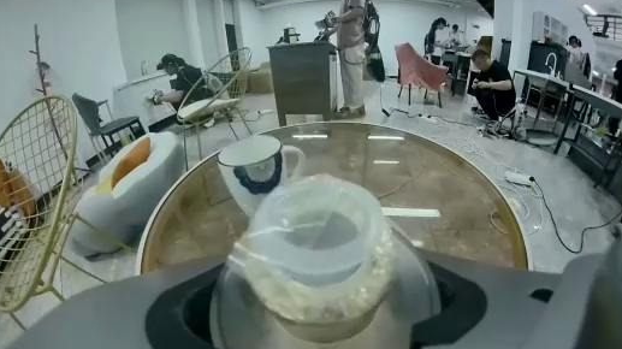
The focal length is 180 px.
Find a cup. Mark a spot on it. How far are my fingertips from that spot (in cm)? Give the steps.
Where the fingertips would meet: pixel (332, 245), depth ≈ 11.0 cm
Cup: pixel (254, 165), depth ≈ 18.0 cm
Ahead = object depth − fingertip depth = 18.0 − 11.0 = 7.0 cm
Right of the fingertips ≈ -7.5 cm
Down from the fingertips ≈ -5.0 cm
Straight-line distance = √(ahead² + right² + down²) = √(7.0² + (-7.5)² + (-5.0)²) = 11.4 cm
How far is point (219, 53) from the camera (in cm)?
391.5
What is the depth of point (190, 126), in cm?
215.8
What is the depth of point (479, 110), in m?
2.081
